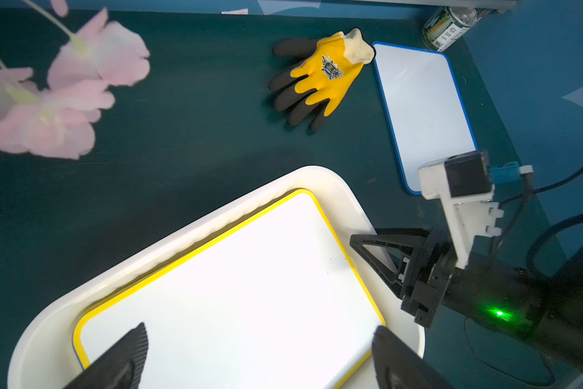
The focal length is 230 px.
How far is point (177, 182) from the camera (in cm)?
29.5
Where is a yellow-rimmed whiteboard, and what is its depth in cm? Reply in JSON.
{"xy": [258, 313], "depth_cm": 27.8}
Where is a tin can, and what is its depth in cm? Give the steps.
Position in the image: (451, 21)
Endpoints: (436, 11), (459, 37)
Apparent size = sqrt((459 - 436)**2 + (37 - 11)**2) = 35 px
Actual size ~ 6.8 cm
Depth = focal length * actual size / apparent size = 230 * 6.8 / 35 = 44.7 cm
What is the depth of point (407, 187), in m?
0.386
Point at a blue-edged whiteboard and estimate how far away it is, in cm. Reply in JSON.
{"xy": [426, 113], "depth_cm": 44.4}
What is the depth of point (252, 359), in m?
0.266
